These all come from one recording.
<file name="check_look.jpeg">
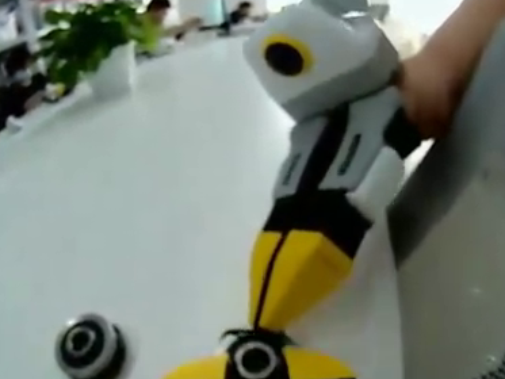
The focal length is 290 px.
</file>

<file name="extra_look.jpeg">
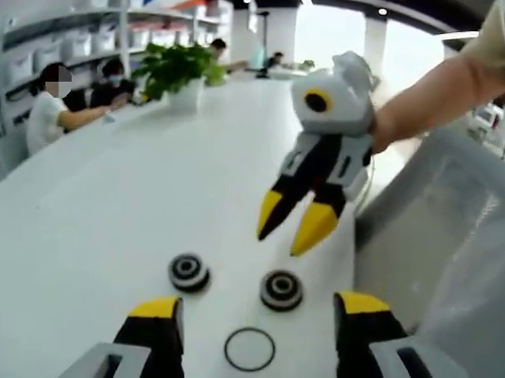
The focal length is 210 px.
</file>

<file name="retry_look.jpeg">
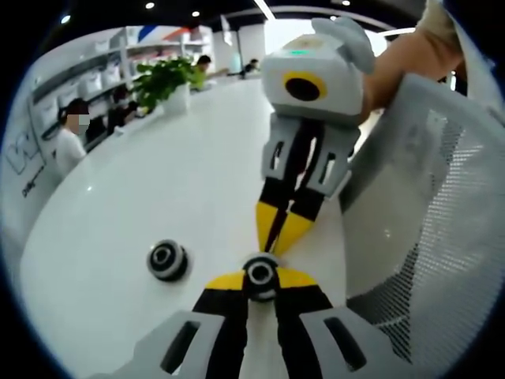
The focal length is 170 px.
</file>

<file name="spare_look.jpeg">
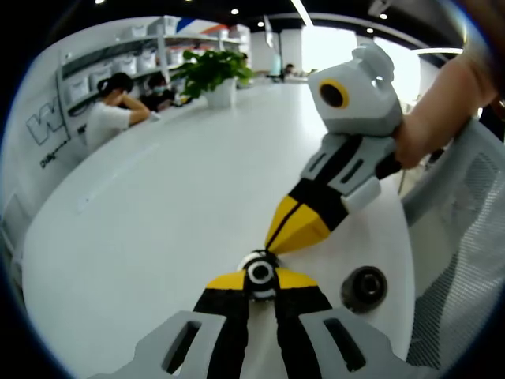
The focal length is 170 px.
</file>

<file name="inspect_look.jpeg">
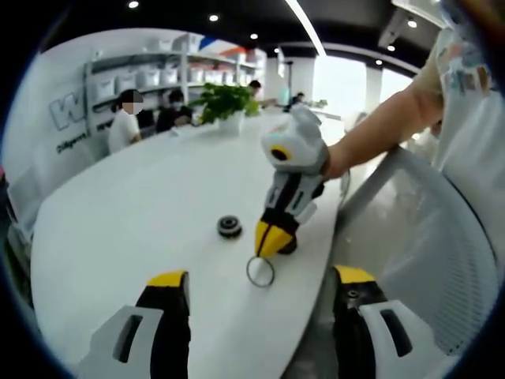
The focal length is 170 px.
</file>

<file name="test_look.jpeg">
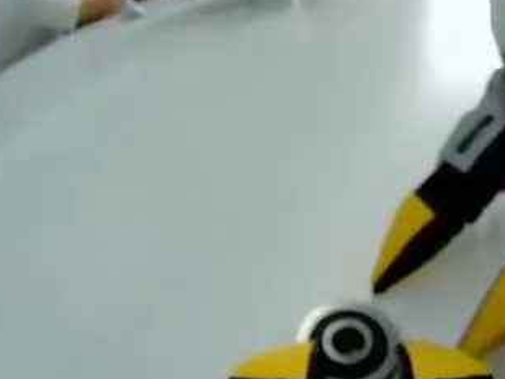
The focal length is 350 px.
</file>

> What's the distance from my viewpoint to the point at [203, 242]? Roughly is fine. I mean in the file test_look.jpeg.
0.20 metres
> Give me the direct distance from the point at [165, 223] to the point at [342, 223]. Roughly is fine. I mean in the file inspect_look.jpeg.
0.38 metres
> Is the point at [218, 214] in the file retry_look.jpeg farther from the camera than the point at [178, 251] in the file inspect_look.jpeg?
nope
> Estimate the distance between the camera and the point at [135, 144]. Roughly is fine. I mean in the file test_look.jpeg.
0.30 metres
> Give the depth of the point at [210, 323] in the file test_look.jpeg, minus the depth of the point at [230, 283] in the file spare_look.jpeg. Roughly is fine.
0.07 metres
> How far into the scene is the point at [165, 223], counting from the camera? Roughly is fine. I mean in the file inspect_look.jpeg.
0.30 metres
